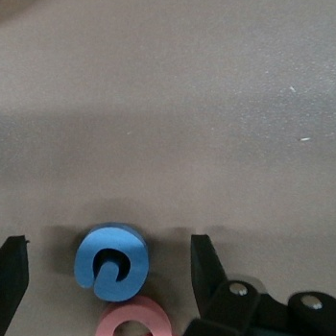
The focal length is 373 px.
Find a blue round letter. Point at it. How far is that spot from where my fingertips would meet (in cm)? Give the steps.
Where the fingertips would meet: at (108, 248), depth ≈ 16.4 cm
Blue round letter: at (110, 261), depth ≈ 15.9 cm
Ahead = object depth - fingertip depth = 15.9 - 16.4 = -0.5 cm
Right of the fingertips ≈ 0.1 cm
Down from the fingertips ≈ 0.4 cm
Straight-line distance = sqrt(ahead^2 + right^2 + down^2) = sqrt((-0.5)^2 + 0.1^2 + 0.4^2) = 0.6 cm
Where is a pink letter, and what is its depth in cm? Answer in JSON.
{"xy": [134, 323], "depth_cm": 16.4}
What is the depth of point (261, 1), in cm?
16.3
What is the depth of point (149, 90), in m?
0.165
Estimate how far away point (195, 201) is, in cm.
16.3
